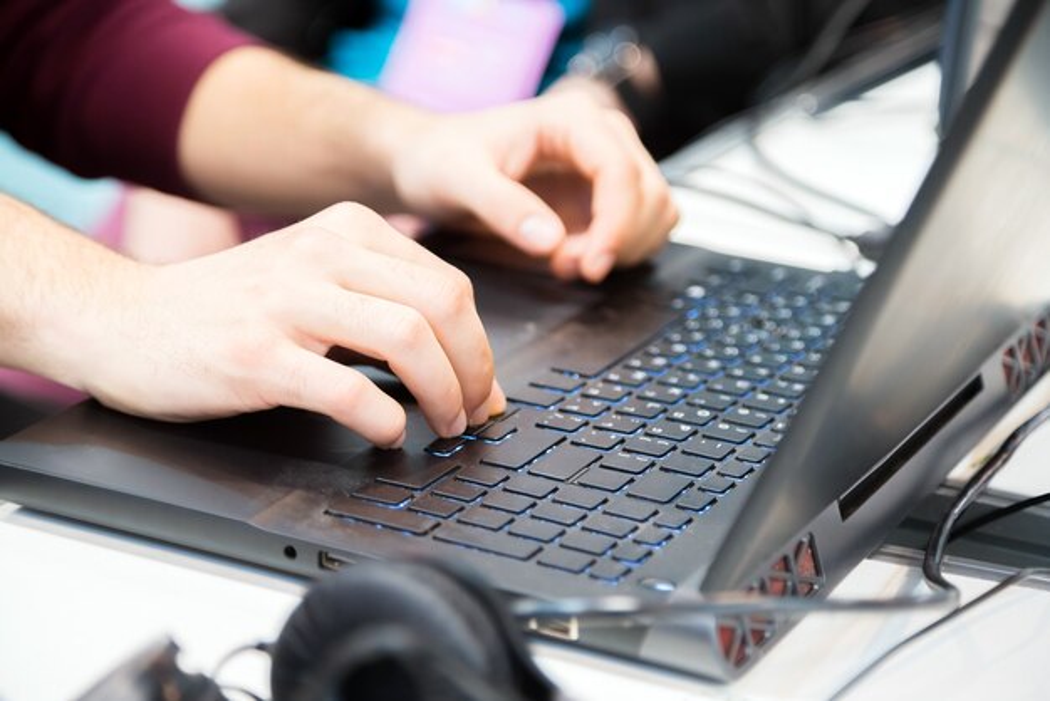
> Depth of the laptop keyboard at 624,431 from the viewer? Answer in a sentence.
Looking through the camera, the laptop keyboard at 624,431 is about 32.4in away.
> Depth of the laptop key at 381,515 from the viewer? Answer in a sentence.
Looking through the camera, the laptop key at 381,515 is about 30.0in away.
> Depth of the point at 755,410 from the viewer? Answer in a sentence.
Looking through the camera, the point at 755,410 is about 33.6in away.
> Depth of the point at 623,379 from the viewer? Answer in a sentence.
Looking through the camera, the point at 623,379 is about 34.5in away.
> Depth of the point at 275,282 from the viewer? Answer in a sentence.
Looking through the camera, the point at 275,282 is about 32.1in away.
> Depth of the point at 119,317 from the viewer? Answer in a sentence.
Looking through the camera, the point at 119,317 is about 32.6in away.
